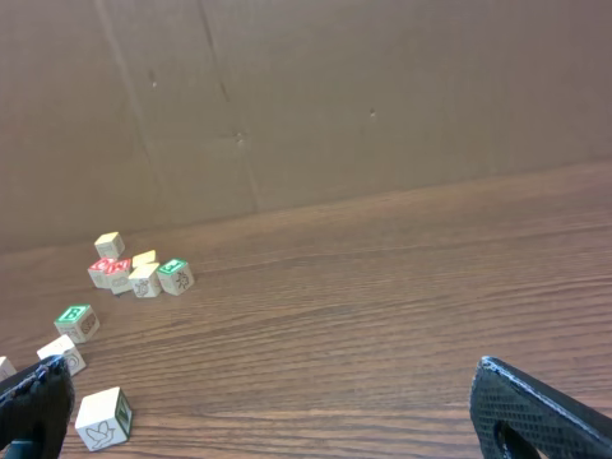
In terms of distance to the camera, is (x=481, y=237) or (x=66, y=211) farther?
(x=66, y=211)

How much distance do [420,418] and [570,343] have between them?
0.127m

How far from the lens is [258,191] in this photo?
630 mm

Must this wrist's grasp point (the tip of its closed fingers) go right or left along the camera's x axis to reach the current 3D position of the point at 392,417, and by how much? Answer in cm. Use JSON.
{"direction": "right", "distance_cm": 6.7}

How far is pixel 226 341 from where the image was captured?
0.391 metres

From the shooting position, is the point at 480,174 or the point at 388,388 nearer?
the point at 388,388

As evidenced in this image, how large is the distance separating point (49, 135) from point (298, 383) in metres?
0.565

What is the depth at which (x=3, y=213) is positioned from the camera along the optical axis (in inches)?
27.63

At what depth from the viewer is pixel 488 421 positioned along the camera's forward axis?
9.2 cm

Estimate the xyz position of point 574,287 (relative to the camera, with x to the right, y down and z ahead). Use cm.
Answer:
(22.5, 4.9, 36.8)

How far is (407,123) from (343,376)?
0.365 m

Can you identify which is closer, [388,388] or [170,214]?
[388,388]

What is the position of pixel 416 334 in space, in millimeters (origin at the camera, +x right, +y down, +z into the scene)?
(91, 87, 353)

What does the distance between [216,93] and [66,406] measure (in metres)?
0.534

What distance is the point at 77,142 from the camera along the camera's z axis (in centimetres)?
62.0

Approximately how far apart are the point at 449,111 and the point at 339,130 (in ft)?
0.467

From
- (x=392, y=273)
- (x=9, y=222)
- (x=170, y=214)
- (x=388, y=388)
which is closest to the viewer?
(x=388, y=388)

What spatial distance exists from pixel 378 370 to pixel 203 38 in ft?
1.500

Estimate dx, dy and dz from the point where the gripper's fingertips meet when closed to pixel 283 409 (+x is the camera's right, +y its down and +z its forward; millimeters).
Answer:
(-8, 101, 215)

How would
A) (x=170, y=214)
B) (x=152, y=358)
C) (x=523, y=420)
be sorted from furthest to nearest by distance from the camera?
1. (x=170, y=214)
2. (x=152, y=358)
3. (x=523, y=420)

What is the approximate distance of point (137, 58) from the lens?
0.551 meters

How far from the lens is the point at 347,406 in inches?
11.90

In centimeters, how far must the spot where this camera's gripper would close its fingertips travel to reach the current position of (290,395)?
24.5

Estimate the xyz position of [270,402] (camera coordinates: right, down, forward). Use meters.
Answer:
(-0.028, 0.133, 0.318)

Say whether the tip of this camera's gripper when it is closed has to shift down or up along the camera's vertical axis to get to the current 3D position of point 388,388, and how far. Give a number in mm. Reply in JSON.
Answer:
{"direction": "down", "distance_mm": 83}

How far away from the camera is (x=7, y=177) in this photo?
66.5cm

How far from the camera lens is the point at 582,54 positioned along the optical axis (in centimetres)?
51.1
